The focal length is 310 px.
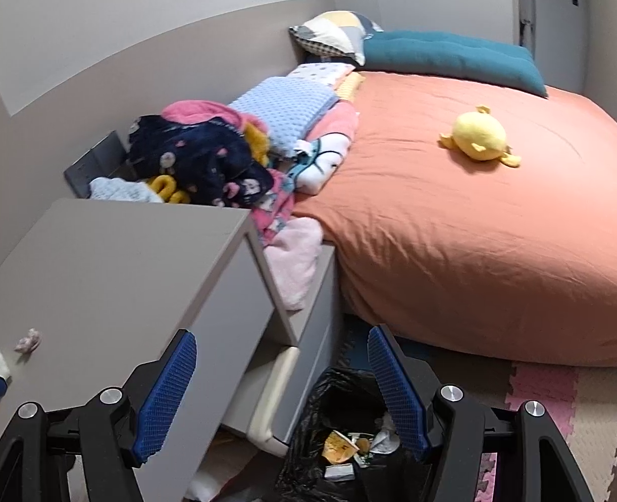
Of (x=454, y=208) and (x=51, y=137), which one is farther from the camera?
(x=454, y=208)

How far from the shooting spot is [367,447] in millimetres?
727

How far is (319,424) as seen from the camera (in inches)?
27.99

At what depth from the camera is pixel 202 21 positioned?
79.5 cm

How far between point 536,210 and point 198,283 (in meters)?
0.833

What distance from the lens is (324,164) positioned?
0.804 meters

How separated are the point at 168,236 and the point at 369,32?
1894 millimetres

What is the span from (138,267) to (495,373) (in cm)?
103.5

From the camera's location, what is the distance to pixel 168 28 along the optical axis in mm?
675

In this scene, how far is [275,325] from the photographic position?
0.512 metres

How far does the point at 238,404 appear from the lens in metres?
0.506

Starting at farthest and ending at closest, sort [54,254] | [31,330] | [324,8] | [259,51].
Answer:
1. [324,8]
2. [259,51]
3. [54,254]
4. [31,330]

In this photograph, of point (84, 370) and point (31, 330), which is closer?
point (84, 370)

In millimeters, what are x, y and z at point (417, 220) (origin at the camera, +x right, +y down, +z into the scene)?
(260, -72, 707)

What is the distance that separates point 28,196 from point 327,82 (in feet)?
3.890

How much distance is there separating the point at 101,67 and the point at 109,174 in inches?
10.89

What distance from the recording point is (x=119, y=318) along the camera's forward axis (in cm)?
26.5

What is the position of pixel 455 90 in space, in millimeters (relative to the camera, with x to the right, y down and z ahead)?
(742, -785, 1260)

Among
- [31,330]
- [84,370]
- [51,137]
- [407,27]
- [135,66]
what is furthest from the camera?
[407,27]

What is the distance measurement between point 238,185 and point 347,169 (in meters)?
0.376

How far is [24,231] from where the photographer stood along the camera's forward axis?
0.434 metres

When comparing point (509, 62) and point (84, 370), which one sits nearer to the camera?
point (84, 370)

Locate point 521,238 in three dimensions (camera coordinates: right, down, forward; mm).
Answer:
(519, -32, 624)
